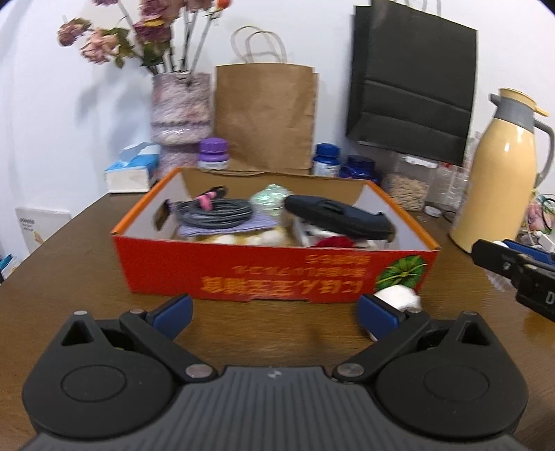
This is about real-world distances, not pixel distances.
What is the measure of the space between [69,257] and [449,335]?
1.307ft

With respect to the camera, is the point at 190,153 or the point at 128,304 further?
the point at 190,153

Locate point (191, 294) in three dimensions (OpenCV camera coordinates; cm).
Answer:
(-8.2, 6.2, 24.0)

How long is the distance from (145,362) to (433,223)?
1.844 feet

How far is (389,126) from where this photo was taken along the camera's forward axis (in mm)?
429

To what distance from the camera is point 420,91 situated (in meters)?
0.393

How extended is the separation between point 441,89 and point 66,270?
696 mm

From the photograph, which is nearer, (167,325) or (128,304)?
(167,325)

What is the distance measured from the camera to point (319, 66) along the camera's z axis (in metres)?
0.482

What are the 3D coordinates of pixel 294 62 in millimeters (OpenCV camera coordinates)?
(41, -369, 481)

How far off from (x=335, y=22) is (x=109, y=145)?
65.8 cm

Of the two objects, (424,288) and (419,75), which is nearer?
(424,288)

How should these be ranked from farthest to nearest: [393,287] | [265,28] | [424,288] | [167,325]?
[265,28] → [424,288] → [393,287] → [167,325]

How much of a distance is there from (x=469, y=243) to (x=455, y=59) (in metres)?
0.372

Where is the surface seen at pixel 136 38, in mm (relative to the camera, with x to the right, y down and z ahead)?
(-298, -411, 376)

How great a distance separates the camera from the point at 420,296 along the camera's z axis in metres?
0.275

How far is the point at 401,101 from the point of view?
1.333 feet

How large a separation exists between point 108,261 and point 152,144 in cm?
36.0

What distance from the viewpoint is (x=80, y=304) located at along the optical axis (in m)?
0.210

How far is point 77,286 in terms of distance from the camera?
0.230m

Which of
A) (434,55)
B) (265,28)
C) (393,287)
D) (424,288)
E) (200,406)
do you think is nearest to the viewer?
(200,406)

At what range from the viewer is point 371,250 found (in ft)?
0.738

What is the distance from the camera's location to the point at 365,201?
1.363 ft
